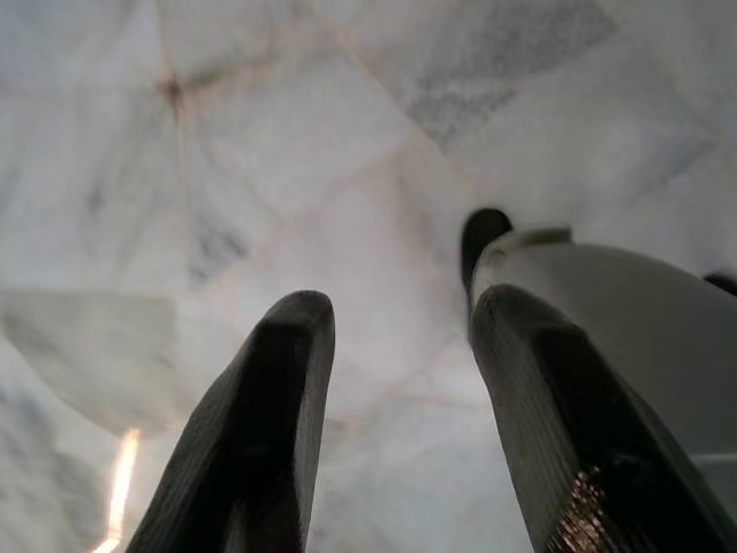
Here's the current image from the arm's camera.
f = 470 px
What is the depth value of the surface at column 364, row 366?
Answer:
about 69.9 cm
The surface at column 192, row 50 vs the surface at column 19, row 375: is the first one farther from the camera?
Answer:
no
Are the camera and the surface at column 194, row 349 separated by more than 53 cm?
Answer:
yes
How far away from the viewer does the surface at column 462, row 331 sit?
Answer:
about 66.7 cm
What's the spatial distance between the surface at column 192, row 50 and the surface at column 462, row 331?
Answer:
about 56.0 cm
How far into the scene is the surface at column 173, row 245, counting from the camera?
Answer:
about 73.3 cm
